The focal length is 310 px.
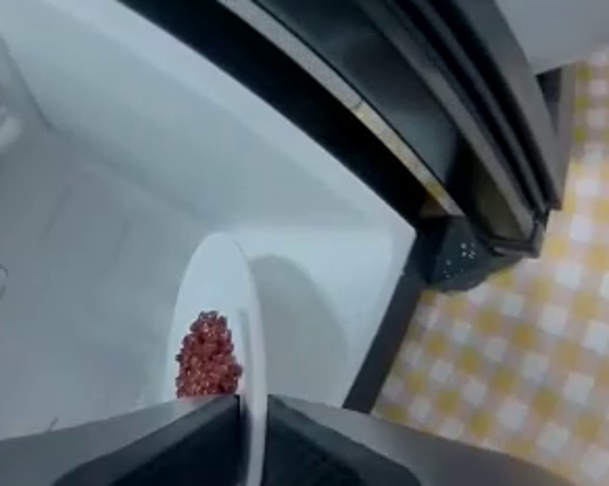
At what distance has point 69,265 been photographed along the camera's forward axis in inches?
8.32

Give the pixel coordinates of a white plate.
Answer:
(238,322)

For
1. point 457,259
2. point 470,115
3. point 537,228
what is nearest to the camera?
point 470,115

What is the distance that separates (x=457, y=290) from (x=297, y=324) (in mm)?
86

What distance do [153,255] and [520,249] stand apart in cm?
25.3

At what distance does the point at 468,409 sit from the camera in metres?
0.134

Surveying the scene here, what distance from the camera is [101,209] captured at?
0.222m

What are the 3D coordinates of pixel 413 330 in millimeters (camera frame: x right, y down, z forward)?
(62, 48, 173)

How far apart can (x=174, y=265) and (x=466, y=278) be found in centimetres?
22.0

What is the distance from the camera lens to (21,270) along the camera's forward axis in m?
0.190

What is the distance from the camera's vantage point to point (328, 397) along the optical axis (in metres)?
0.126

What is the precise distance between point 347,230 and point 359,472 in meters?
0.105

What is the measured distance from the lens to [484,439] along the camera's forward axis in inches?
4.80

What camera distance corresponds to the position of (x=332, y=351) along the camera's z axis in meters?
0.134

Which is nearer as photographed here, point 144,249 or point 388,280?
point 388,280

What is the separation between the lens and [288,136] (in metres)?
0.108

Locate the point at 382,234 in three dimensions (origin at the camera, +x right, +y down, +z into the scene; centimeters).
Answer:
(3.4, -0.4, 13.9)

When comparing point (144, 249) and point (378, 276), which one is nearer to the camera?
point (378, 276)
